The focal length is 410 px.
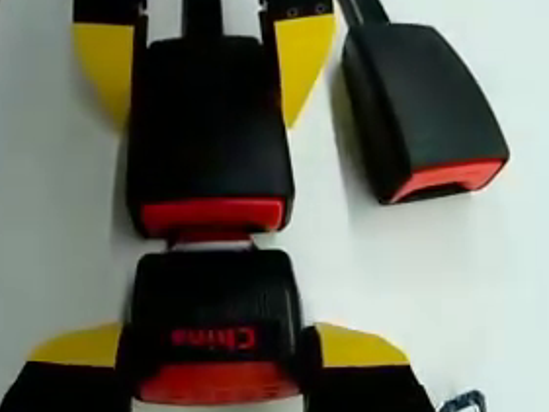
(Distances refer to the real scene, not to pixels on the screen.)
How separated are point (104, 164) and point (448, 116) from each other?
13.5cm

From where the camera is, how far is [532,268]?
0.545 feet

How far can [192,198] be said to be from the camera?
124 millimetres

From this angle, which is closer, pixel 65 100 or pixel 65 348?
pixel 65 348

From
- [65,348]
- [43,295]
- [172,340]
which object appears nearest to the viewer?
[65,348]

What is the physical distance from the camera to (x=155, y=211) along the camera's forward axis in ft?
0.413

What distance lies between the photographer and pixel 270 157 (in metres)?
0.132

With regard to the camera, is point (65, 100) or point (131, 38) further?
point (65, 100)

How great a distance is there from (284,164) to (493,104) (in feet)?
0.435

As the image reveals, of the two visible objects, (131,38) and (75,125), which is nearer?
(131,38)

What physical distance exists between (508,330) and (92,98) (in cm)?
21.0

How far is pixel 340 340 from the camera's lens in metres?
0.102

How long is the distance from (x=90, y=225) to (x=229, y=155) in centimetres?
6.2

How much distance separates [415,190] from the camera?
0.497 feet

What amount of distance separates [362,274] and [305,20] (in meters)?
0.095

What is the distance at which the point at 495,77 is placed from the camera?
0.656ft

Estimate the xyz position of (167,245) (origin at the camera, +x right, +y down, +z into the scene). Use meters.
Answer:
(-0.038, 0.015, 0.146)

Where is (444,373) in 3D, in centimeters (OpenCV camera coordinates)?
(6.9, 6.9, 14.6)

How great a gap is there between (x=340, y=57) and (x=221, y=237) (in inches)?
4.14

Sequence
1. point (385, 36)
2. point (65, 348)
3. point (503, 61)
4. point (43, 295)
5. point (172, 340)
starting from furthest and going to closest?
point (503, 61) → point (385, 36) → point (43, 295) → point (172, 340) → point (65, 348)

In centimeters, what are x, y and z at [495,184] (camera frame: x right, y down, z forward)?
(10.5, -0.5, 17.7)

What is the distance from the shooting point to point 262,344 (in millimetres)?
115

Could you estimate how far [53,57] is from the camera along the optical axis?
168 millimetres
